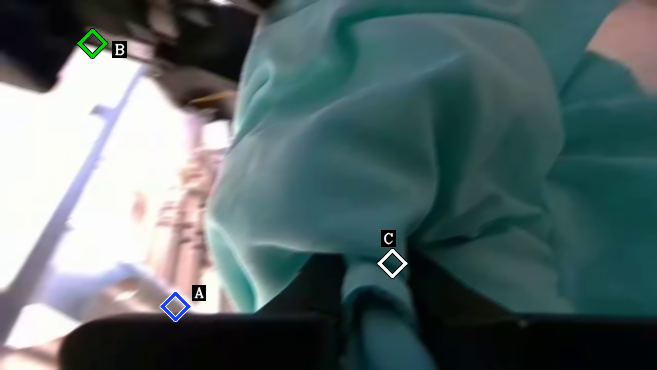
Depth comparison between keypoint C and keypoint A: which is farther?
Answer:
keypoint A
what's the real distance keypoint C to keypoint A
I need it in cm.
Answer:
246.9 cm
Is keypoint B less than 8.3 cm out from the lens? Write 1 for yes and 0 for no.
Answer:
0
